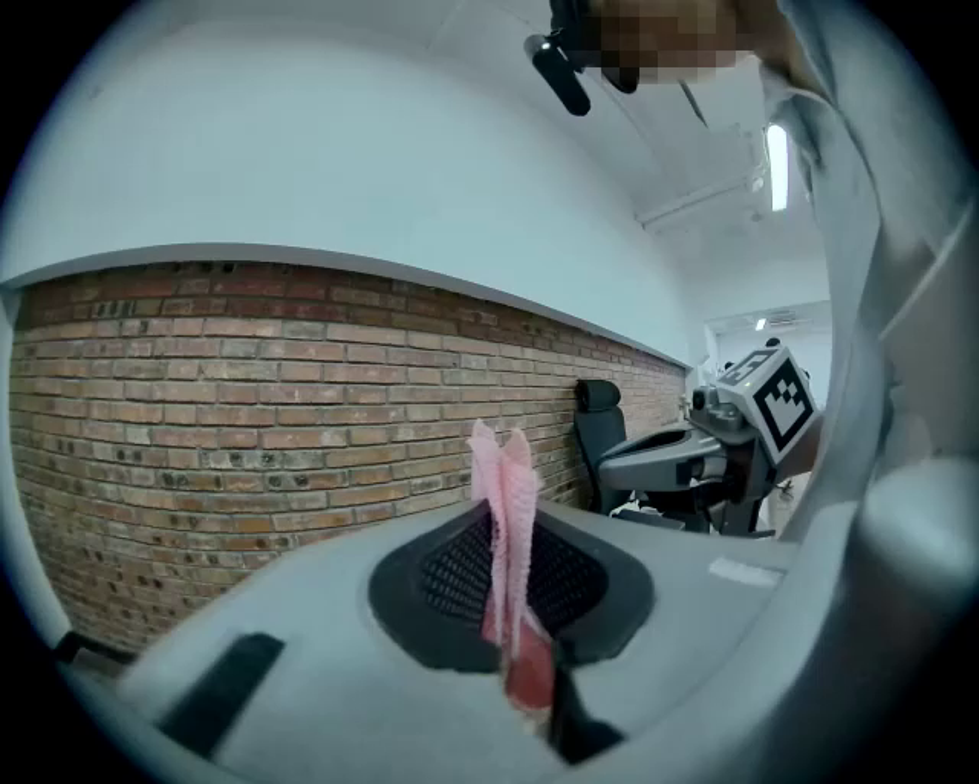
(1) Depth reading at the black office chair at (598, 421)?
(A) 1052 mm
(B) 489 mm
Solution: (A) 1052 mm
